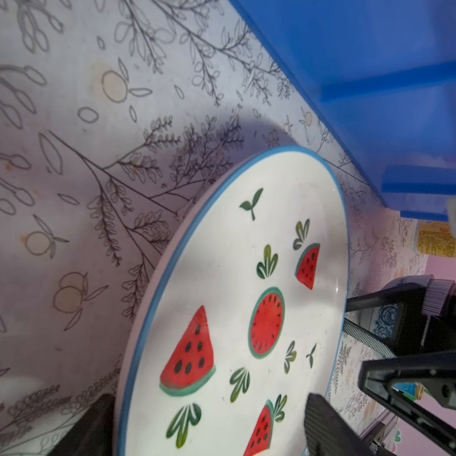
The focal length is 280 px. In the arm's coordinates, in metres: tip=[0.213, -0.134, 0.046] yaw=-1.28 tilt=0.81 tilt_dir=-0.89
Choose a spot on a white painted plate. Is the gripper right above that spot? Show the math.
White painted plate: pixel (190, 406)
Where the gripper would land: (168, 378)
Offset right in the image ~ 0.013 m
Offset up in the image ~ -0.020 m
Image right, in the arm's axes = (cos(yaw), sin(yaw)) = (cos(-1.28), sin(-1.28)) = (0.287, -0.958)
Image up, in the arm's axes = (-sin(yaw), cos(yaw)) = (0.958, 0.287)
Move = offset right * image right + offset up * image up = 0.013 * (0.287, -0.958) + (-0.020) * (0.958, 0.287) = (-0.015, -0.018) m
Goal = tip + move = (0.213, -0.134) + (-0.015, -0.018) = (0.198, -0.152) m
Length of the move = sqrt((-0.015)**2 + (-0.018)**2) = 0.023 m
Lined up (within 0.02 m)? 0.023 >= 0.02, so no
